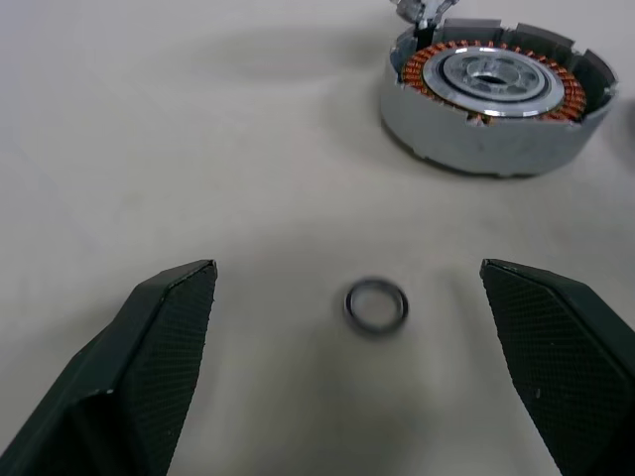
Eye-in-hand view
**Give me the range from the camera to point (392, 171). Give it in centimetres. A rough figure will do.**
Approximately 17 centimetres.

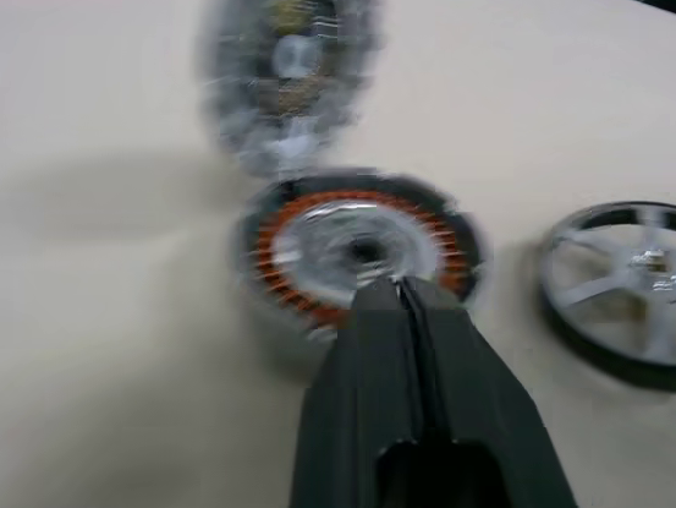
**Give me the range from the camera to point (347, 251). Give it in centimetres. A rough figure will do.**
Approximately 18 centimetres.

